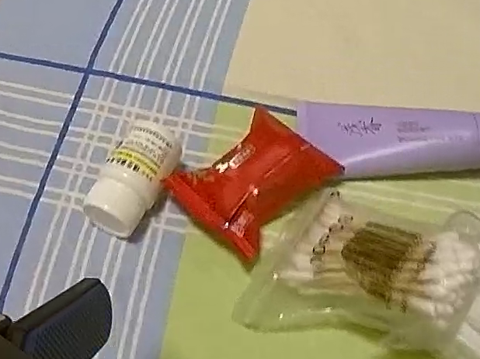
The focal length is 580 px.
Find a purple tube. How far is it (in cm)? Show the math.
Position in the image: (409, 139)
Opposite edges: (404, 175), (408, 108)
Size in the image = √((408 − 404)² + (175 − 108)²) = 67 px
Actual size ≈ 3.3 cm
Depth = focal length × actual size / size in the image = 580 × 3.3 / 67 = 28.6 cm
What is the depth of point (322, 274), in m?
0.220
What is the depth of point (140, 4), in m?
0.314
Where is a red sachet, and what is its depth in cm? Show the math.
Position in the image: (254, 182)
Opposite edges: (201, 229), (295, 132)
Size in the image = √((295 − 201)² + (229 − 132)²) = 135 px
Actual size ≈ 6.1 cm
Depth = focal length × actual size / size in the image = 580 × 6.1 / 135 = 26.2 cm
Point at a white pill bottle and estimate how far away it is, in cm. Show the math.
Position in the image: (133, 175)
Opposite edges: (106, 230), (161, 126)
Size in the image = √((161 − 106)² + (230 − 126)²) = 118 px
Actual size ≈ 5.1 cm
Depth = focal length × actual size / size in the image = 580 × 5.1 / 118 = 25.1 cm
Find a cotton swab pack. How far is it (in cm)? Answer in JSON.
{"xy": [377, 263], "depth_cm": 21.0}
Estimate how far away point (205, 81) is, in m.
0.294
